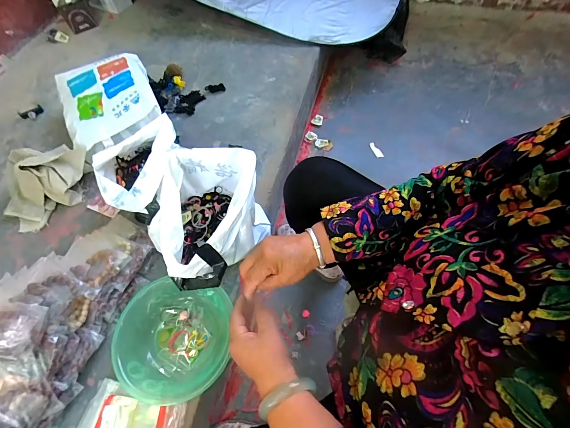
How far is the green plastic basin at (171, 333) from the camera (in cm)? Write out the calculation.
Opposite edges: (167, 276), (167, 405)
True span ~ 26.8 cm
Span in pixels = 405 - 276 = 129 px
Focal length ~ 290 px
Depth = focal length * true span / span in pixels = 290 * 26.8 / 129 = 60.2 cm
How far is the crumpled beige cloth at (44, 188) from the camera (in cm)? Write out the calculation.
Opposite edges: (31, 148), (31, 232)
True span ~ 22.7 cm
Span in pixels = 232 - 148 = 84 px
Depth = focal length * true span / span in pixels = 290 * 22.7 / 84 = 78.4 cm
